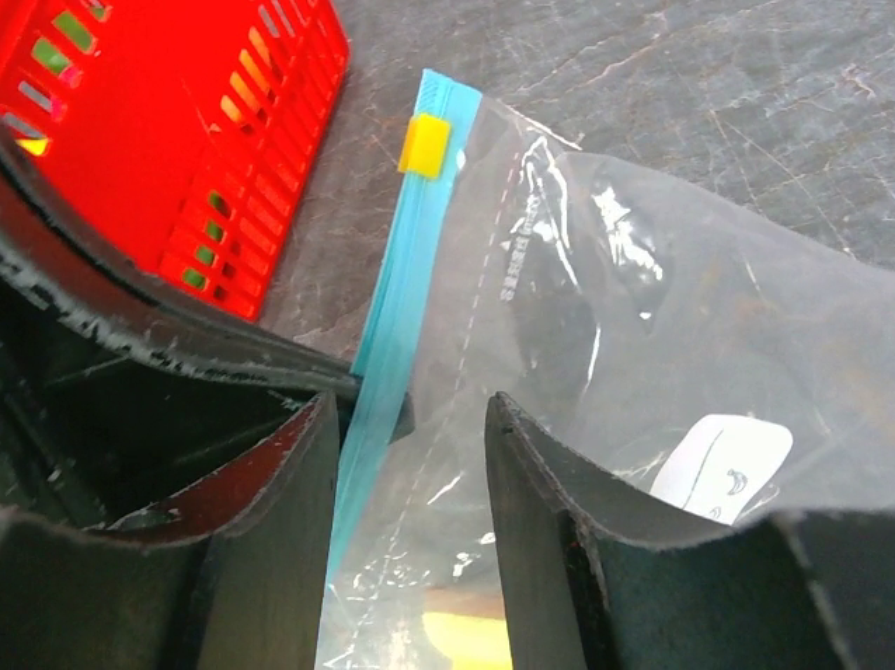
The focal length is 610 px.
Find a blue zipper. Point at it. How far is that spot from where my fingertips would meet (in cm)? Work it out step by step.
Where the fingertips would meet: pixel (411, 404), depth ≈ 15.0 cm
Blue zipper: pixel (448, 101), depth ≈ 14.7 cm
Forward = object depth − fingertip depth = 14.7 − 15.0 = -0.3 cm
Right of the fingertips ≈ 0.9 cm
Down from the fingertips ≈ -7.4 cm
Distance = √(forward² + right² + down²) = √((-0.3)² + 0.9² + (-7.4)²) = 7.5 cm
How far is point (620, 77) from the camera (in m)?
0.372
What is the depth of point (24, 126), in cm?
22.3
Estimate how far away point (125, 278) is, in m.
0.126
